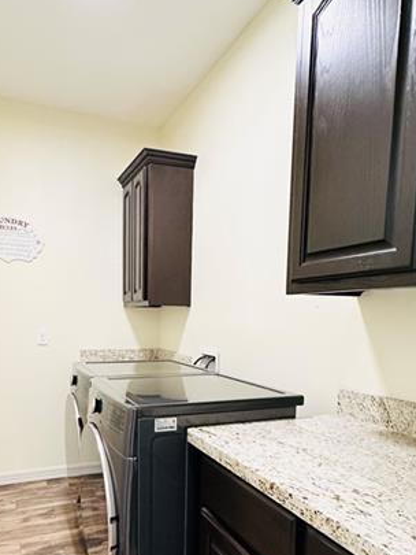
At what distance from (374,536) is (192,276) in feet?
7.10

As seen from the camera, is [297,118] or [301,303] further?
[301,303]

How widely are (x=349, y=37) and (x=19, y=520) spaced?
2.67m

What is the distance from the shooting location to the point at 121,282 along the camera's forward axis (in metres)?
3.18

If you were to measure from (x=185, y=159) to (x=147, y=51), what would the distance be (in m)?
0.57

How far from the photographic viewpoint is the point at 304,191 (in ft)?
4.41

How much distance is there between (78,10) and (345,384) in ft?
6.65

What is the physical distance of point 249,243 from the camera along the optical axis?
213 cm

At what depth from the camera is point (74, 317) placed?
118 inches

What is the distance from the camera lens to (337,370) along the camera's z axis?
1536mm

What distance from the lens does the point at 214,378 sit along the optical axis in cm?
188

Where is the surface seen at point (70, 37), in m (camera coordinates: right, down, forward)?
(-0.71, -1.16, 2.33)

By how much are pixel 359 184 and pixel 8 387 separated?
2587mm

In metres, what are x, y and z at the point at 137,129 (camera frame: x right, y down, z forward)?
(-0.55, -1.04, 3.35)

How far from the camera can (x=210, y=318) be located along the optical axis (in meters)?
2.46

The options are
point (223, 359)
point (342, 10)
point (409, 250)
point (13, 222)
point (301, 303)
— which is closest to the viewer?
point (409, 250)

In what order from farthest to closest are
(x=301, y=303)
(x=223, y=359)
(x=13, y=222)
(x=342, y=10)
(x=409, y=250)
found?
(x=13, y=222), (x=223, y=359), (x=301, y=303), (x=342, y=10), (x=409, y=250)

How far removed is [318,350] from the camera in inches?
64.4

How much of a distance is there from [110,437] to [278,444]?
0.59m

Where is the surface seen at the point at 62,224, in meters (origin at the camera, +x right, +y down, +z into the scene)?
(-1.06, -0.35, 3.01)

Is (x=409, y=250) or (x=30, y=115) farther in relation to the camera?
(x=30, y=115)

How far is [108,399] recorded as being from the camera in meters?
1.37

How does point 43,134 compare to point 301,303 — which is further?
point 43,134
